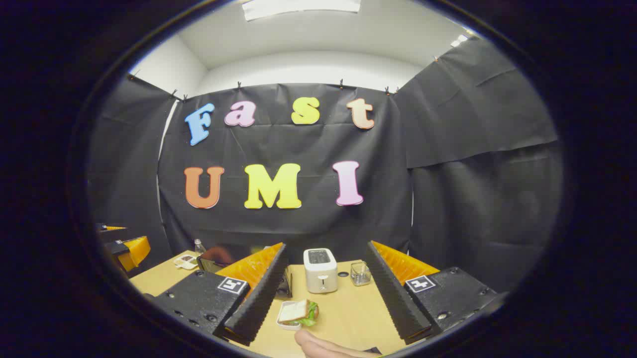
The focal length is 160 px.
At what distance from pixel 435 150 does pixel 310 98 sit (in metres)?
0.964

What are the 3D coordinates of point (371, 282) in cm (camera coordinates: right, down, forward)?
(23.3, 51.7, 56.6)

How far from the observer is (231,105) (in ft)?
3.100

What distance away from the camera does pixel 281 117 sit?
3.345 feet

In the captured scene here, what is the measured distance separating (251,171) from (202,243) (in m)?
0.656

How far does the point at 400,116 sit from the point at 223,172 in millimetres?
1379

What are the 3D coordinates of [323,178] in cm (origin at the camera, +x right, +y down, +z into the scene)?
(2.2, -2.8, 100.9)

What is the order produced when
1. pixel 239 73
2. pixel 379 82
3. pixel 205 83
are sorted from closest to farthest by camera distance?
pixel 205 83, pixel 239 73, pixel 379 82

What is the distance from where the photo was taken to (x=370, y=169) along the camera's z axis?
1.026 meters

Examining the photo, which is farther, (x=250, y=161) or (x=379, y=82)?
(x=379, y=82)

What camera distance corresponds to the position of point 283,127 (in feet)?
3.340

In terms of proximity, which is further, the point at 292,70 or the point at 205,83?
the point at 292,70

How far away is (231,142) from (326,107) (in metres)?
0.741

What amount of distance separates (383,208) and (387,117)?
0.780 meters

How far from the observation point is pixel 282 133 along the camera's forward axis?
1.014 meters

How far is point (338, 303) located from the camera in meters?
0.436

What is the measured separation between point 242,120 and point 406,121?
1.208 metres

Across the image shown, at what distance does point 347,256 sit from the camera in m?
0.958

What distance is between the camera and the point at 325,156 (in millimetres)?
1018

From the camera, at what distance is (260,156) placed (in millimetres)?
981

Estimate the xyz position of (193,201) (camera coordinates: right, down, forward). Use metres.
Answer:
(-0.813, 0.136, 0.790)

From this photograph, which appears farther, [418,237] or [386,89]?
[386,89]

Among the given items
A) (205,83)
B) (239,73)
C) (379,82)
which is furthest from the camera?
(379,82)
